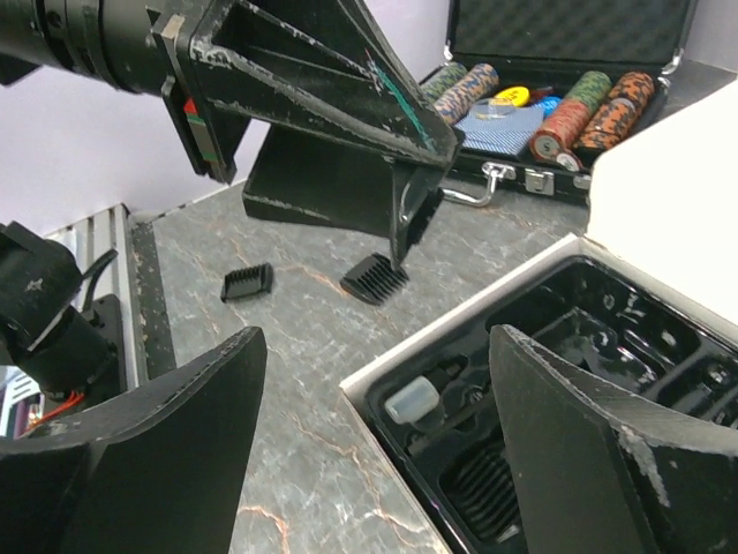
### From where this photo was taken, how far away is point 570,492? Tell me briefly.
The distance from the camera to point 570,492 is 83 millimetres.

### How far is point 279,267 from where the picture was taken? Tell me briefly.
Measured from the camera, point 279,267 is 518 millimetres away.

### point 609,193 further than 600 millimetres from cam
No

